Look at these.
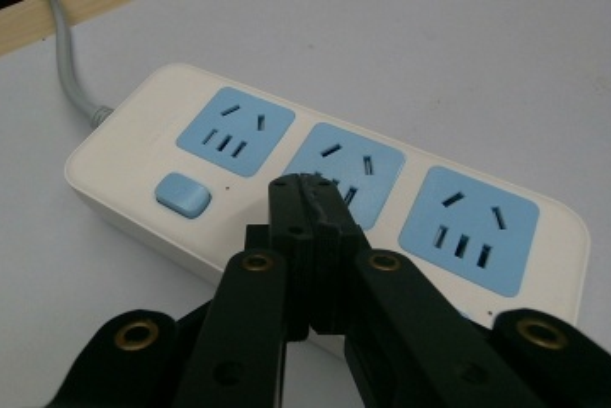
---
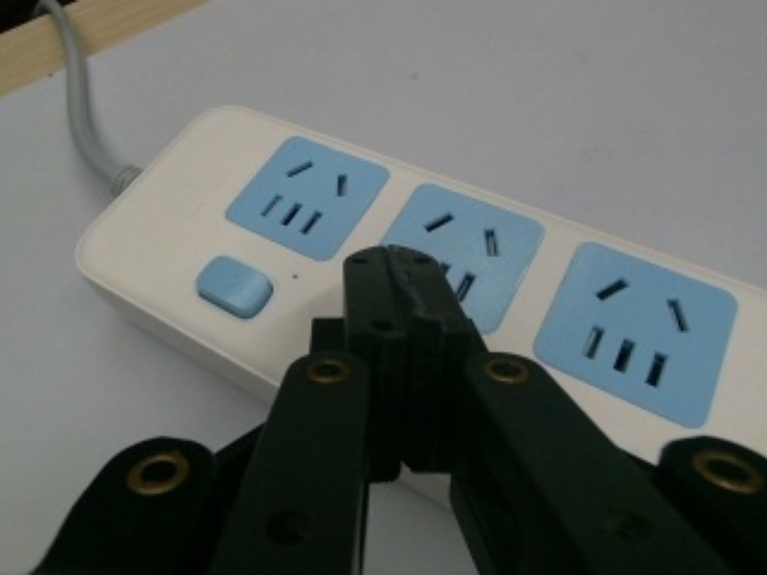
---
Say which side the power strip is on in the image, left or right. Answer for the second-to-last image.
Left.
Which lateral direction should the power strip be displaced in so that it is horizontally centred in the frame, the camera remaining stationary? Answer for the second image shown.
Left.
